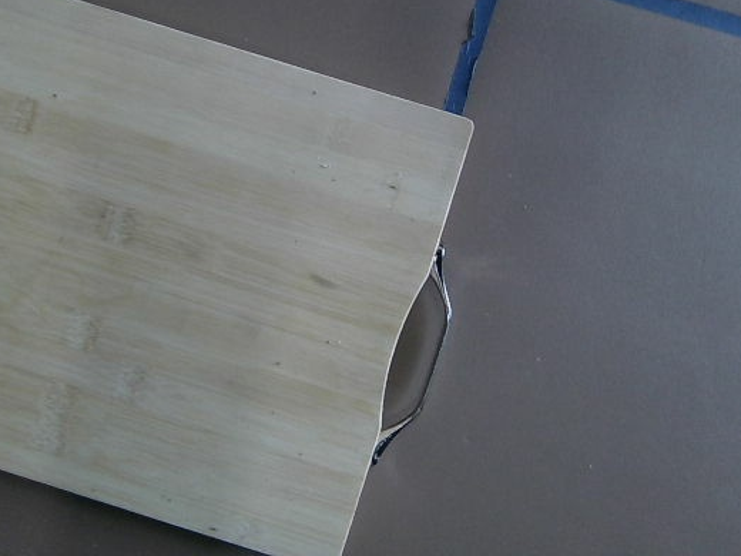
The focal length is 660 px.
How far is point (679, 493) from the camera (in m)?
0.342
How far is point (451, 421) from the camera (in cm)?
34.4
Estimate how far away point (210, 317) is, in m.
0.336
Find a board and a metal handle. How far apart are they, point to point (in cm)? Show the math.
Board: pixel (156, 238), depth: about 33.7 cm
Metal handle: pixel (388, 434), depth: about 34.3 cm
Offset in the image plane: about 15.7 cm
Depth offset = 34.3 - 33.7 = 0.6 cm
Total distance = sqrt(offset in the image plane^2 + depth offset^2) = sqrt(15.7^2 + 0.6^2) = 15.7 cm
